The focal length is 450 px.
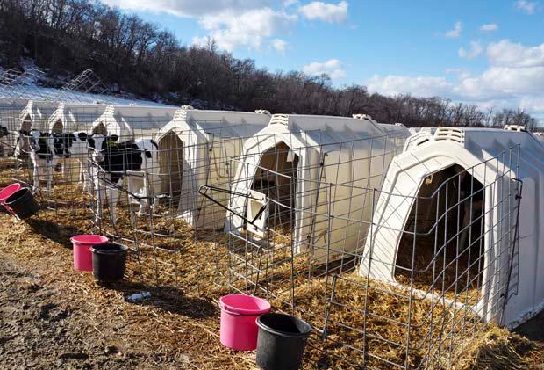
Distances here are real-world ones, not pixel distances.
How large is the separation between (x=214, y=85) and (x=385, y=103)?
2209 centimetres

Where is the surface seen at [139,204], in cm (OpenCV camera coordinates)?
(-262, 38, 904)

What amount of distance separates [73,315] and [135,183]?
482 centimetres

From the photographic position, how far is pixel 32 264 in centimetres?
608

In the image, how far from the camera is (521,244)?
492 cm

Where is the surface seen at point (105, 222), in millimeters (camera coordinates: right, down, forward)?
(-2971, 676, 8153)

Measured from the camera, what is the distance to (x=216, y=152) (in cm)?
884

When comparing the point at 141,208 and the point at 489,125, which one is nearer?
the point at 141,208

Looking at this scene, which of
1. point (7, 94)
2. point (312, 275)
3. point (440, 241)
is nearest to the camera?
point (312, 275)

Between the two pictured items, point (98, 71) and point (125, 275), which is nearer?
point (125, 275)

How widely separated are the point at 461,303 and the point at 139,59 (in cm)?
5213

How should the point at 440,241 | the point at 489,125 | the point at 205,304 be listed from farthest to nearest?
the point at 489,125 → the point at 440,241 → the point at 205,304

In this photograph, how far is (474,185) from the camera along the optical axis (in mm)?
7850

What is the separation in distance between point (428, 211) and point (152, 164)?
5.47m

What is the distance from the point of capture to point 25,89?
3116 centimetres

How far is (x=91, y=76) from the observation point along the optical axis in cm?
4415

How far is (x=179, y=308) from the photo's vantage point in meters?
5.00

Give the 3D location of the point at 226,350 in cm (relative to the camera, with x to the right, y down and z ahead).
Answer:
(-41, 152, 414)

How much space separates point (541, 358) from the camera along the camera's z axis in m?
4.28

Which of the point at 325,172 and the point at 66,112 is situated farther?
the point at 66,112

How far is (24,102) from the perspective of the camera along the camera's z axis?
1894 cm

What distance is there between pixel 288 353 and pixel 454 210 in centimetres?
598

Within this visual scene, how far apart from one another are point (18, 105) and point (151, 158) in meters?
12.2
